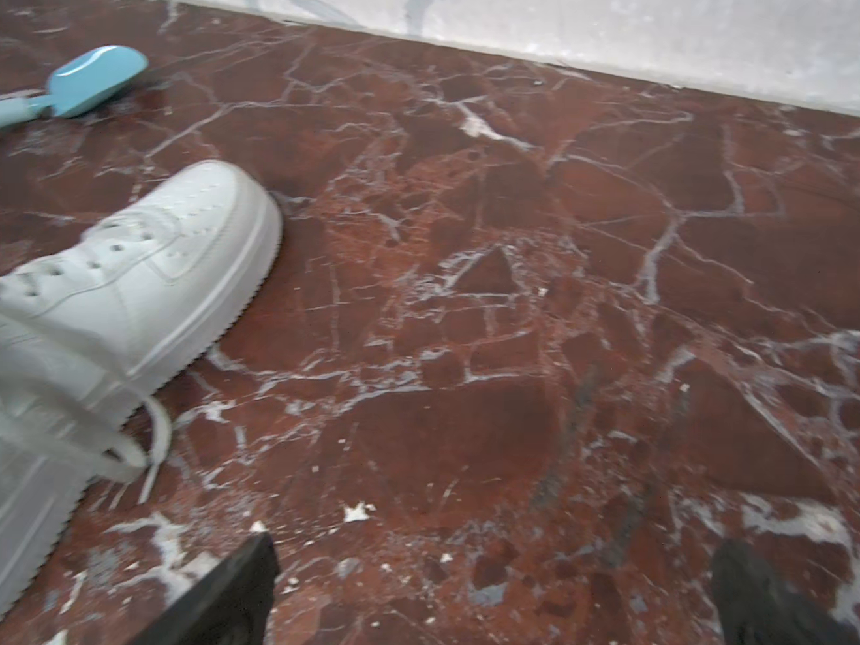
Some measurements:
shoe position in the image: (47, 331)
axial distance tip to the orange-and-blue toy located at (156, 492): orange-and-blue toy not found
